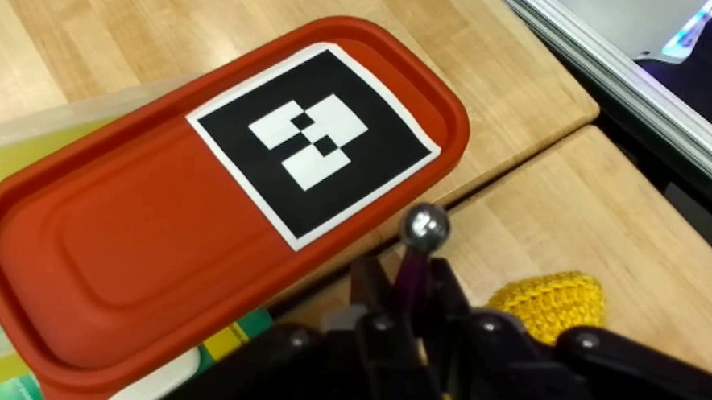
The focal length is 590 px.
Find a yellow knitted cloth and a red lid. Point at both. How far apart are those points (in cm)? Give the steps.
Yellow knitted cloth: at (557, 303), depth ≈ 33.1 cm
Red lid: at (149, 232), depth ≈ 26.7 cm
Difference across the image ≈ 21.6 cm
Depth difference = 33.1 - 26.7 = 6.4 cm
Straight-line distance = √(difference across the image² + depth difference²) = √(21.6² + 6.4²) = 22.5 cm
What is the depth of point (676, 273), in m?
0.421
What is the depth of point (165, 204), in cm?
27.4
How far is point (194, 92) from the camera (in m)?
0.297
